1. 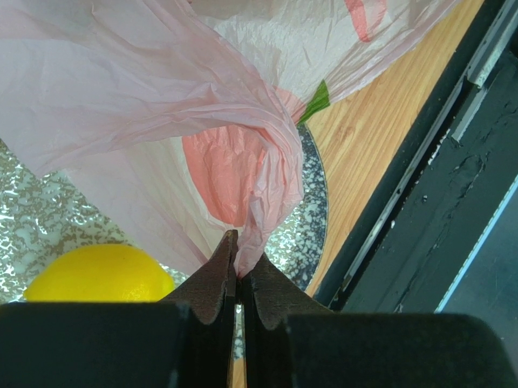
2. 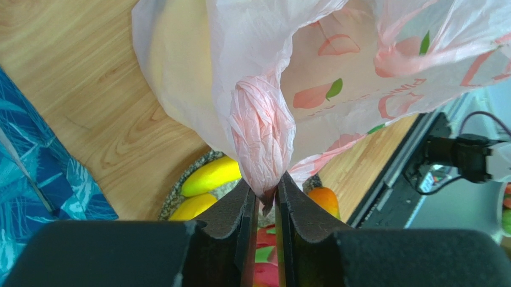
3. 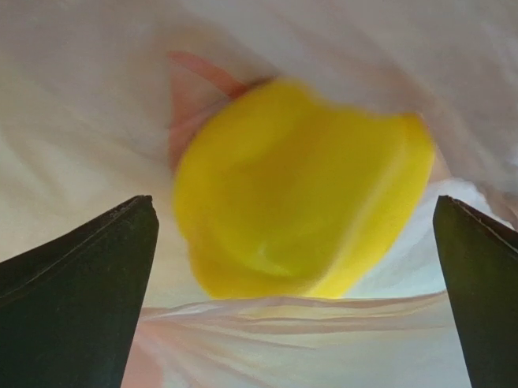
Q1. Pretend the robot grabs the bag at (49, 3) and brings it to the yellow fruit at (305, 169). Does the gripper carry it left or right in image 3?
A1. Right.

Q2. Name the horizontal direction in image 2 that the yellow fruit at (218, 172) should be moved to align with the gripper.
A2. Right.

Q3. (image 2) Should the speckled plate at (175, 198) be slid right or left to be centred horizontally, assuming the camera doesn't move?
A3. Right.

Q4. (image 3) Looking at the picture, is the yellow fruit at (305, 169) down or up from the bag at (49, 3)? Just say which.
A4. Down.

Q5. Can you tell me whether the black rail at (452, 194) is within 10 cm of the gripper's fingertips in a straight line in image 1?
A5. Nope.

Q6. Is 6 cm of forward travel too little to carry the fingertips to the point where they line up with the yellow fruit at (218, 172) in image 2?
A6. Yep.

